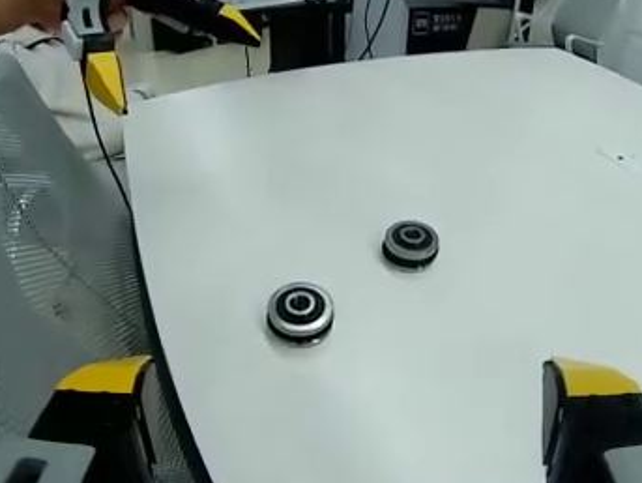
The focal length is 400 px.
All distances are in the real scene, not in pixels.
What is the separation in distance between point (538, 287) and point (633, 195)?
9.45 inches

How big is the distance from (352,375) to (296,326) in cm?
4.5

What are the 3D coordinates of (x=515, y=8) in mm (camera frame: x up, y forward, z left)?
(1382, 1894, -1194)

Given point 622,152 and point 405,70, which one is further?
point 405,70

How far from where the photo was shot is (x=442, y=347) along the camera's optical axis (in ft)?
0.806

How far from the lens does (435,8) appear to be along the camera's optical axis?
1.836m

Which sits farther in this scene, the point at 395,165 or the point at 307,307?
the point at 395,165

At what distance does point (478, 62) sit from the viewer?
73.5cm

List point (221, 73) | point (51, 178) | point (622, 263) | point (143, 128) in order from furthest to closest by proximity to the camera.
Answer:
point (221, 73) > point (143, 128) > point (622, 263) > point (51, 178)

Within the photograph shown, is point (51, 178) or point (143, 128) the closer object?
point (51, 178)

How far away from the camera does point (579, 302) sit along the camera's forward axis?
26.3 cm

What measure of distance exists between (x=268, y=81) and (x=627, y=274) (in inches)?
22.50

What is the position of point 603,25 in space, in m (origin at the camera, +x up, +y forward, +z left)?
(1.128, 1.530, -1.571)

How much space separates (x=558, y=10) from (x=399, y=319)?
242.6 cm

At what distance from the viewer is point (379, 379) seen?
23.0 centimetres

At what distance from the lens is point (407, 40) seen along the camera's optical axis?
190.9 cm

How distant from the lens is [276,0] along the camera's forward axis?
0.685m

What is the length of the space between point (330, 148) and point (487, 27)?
2167 millimetres

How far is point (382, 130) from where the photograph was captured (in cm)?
47.5

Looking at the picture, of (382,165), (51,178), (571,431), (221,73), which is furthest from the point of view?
(221,73)

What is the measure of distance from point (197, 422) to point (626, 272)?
1.176 ft

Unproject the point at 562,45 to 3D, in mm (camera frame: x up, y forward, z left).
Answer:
(1094, 1795, -1421)

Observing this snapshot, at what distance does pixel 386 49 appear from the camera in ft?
6.642
